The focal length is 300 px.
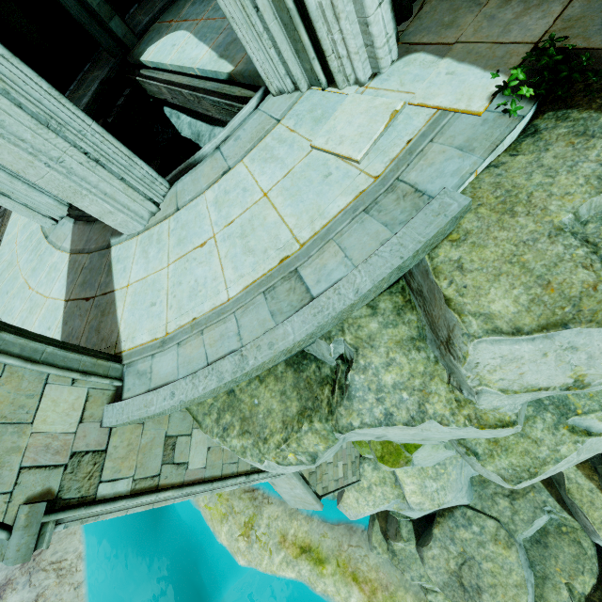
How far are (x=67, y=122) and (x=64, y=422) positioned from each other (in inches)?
142

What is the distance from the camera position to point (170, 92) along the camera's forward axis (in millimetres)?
7691

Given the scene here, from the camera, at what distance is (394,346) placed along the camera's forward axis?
9.87 feet

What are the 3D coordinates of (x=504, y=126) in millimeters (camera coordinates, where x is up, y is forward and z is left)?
(1509, 2604, -1761)

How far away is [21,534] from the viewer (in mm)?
2693

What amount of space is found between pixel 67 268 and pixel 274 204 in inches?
184

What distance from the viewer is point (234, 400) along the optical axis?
154 inches

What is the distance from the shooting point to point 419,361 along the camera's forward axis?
2.93 meters

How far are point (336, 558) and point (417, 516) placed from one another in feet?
23.1

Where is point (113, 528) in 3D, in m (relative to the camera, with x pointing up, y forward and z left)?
(-17.86, 23.67, 14.76)

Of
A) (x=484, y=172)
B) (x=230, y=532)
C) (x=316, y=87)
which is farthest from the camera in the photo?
(x=230, y=532)

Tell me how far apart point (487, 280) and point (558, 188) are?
0.82m

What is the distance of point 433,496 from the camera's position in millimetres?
8844

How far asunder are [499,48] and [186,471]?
6.31 meters

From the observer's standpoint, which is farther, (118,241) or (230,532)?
(230,532)

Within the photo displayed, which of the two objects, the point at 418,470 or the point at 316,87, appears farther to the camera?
the point at 418,470

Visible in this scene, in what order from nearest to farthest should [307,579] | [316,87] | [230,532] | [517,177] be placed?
[517,177]
[316,87]
[307,579]
[230,532]

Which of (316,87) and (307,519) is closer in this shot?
(316,87)

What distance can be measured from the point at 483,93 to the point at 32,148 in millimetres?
4980

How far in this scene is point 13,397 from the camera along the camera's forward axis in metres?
2.90

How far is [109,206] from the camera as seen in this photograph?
4434 mm

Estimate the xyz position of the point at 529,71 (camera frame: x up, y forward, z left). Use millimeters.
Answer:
(2052, 2686, -2035)

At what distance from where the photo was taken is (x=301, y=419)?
11.0 ft
